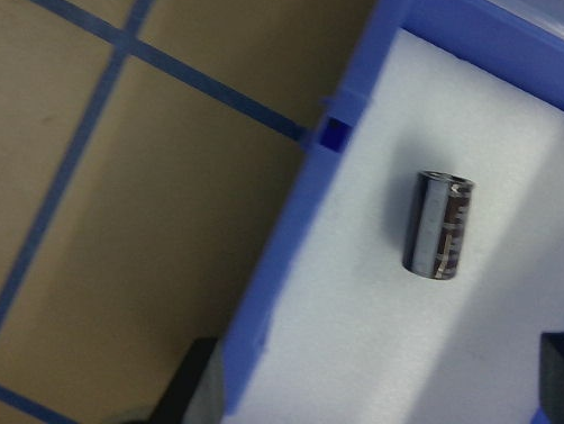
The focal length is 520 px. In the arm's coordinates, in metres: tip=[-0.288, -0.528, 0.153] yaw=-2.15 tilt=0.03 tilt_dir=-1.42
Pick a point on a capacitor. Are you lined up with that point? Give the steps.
Capacitor: at (438, 226)
Where the gripper would land: (353, 232)
Error right in the image ≈ 0.046 m
Error up in the image ≈ 0.008 m
Image right, in the arm's axes = (cos(yaw), sin(yaw)) = (cos(-2.15), sin(-2.15)) = (-0.547, -0.837)
Image up, in the arm's axes = (-sin(yaw), cos(yaw)) = (0.837, -0.547)
Move = error right * image right + error up * image up = 0.046 * (-0.547, -0.837) + 0.008 * (0.837, -0.547) = (-0.018, -0.043) m
Goal = tip + move = (-0.288, -0.528) + (-0.018, -0.043) = (-0.306, -0.571) m
Distance to move = sqrt((-0.018)^2 + (-0.043)^2) = 0.047 m
Lined up (within 0.02 m)? 0.047 >= 0.02, so no
